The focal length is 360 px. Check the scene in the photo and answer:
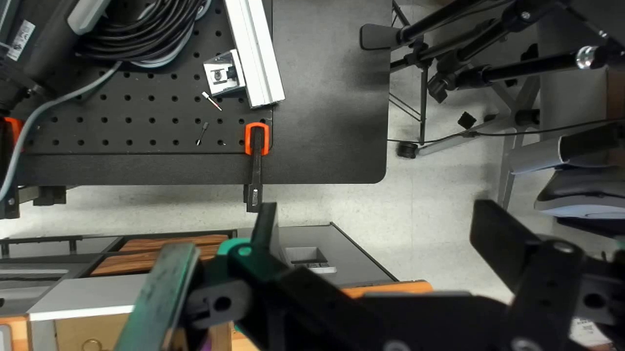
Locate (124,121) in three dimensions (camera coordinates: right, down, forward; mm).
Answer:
(-277, -81, 525)

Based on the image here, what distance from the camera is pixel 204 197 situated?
121.3cm

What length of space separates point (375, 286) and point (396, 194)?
2.494 feet

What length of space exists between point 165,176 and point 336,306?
516mm

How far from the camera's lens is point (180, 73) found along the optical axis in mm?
529

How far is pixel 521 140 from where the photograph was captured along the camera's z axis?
1.39 metres

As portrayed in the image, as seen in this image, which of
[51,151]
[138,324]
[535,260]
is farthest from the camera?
[51,151]

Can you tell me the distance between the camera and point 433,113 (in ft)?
4.58

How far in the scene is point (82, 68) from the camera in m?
0.50

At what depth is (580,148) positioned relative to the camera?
670mm

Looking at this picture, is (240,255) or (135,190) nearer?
(240,255)

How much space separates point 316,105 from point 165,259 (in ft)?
1.65

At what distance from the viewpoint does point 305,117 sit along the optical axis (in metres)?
0.58

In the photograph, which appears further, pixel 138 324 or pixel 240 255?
pixel 240 255

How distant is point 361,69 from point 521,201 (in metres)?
1.26

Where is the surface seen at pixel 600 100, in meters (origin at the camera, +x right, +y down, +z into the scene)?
(0.611, -0.164, 0.763)

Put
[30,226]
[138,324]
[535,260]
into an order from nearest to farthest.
1. [138,324]
2. [535,260]
3. [30,226]

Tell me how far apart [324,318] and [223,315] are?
0.161 feet

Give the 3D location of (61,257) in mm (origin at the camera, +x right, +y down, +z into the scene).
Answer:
(-642, 205, 914)

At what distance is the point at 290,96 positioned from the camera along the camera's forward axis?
1.892ft

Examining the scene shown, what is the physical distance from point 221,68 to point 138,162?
0.19 meters

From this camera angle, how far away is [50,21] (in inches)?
17.24

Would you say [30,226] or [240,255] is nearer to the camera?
[240,255]
